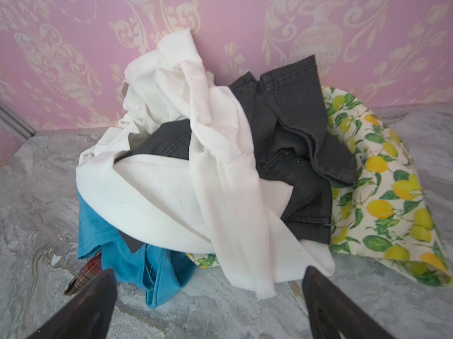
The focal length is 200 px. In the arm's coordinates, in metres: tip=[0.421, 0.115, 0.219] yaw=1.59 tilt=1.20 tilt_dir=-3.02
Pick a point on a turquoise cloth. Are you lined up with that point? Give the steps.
Turquoise cloth: pixel (159, 269)
Where the gripper would land if it went straight down: (246, 321)
Offset right in the picture: about -0.087 m
Offset up in the picture: about 0.043 m
Picture right, in the arm's axes = (cos(yaw), sin(yaw)) = (cos(1.59), sin(1.59)) = (-0.019, 1.000)
Picture up, in the arm's axes = (-sin(yaw), cos(yaw)) = (-1.000, -0.019)
Move = offset right * picture right + offset up * picture up = -0.087 * (-0.019, 1.000) + 0.043 * (-1.000, -0.019) = (-0.041, -0.088) m
Target = tip + move = (0.421, 0.115) + (-0.041, -0.088) = (0.380, 0.027) m
Distance to move = sqrt((-0.041)^2 + (-0.088)^2) = 0.097 m
Lined up (within 0.02 m)? 0.097 >= 0.02, so no
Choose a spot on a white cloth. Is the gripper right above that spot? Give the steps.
White cloth: pixel (197, 205)
Where the gripper would land if it went straight down: (246, 321)
Offset right in the picture: about -0.034 m
Offset up in the picture: about 0.097 m
Picture right, in the arm's axes = (cos(yaw), sin(yaw)) = (cos(1.59), sin(1.59)) = (-0.019, 1.000)
Picture up, in the arm's axes = (-sin(yaw), cos(yaw)) = (-1.000, -0.019)
Move = offset right * picture right + offset up * picture up = -0.034 * (-0.019, 1.000) + 0.097 * (-1.000, -0.019) = (-0.096, -0.036) m
Target = tip + move = (0.421, 0.115) + (-0.096, -0.036) = (0.325, 0.079) m
Distance to move = sqrt((-0.096)^2 + (-0.036)^2) = 0.103 m
Lined up (within 0.02 m)? 0.103 >= 0.02, so no
